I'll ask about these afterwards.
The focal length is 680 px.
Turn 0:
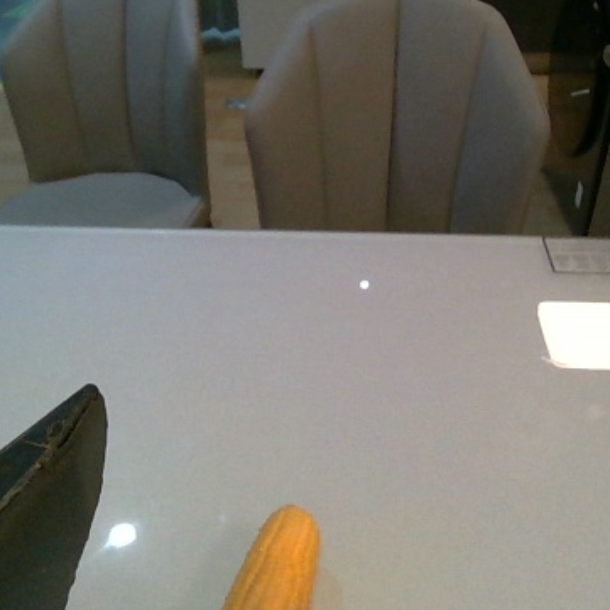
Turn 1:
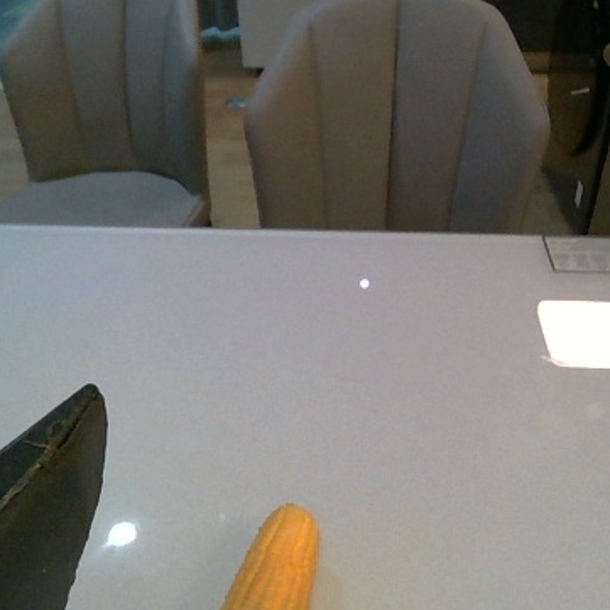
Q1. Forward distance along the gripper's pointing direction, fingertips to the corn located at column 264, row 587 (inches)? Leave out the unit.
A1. 6

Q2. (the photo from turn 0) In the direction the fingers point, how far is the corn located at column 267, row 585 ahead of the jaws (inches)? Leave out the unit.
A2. 6

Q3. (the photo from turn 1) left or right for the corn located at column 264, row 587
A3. left

